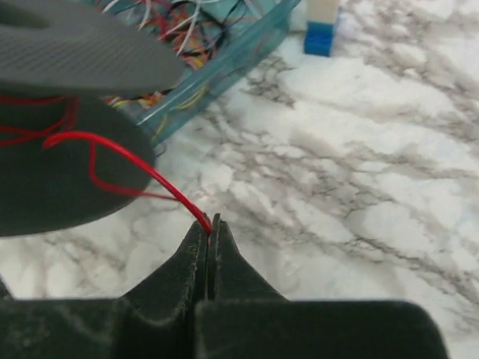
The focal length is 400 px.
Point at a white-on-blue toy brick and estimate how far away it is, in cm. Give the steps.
Pixel: (320, 16)
Opposite edges: (306, 12), (337, 16)
Span in the image = √((337 - 306)² + (16 - 12)²) = 31 px
Physical span ≈ 3.5 cm
Distance from the camera = focal length × physical span / span in the image = 400 × 3.5 / 31 = 45.2 cm
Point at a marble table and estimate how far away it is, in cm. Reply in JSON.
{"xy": [409, 143], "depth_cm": 41.9}
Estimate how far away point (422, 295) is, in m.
0.360
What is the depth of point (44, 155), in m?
0.214
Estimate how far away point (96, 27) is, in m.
0.210
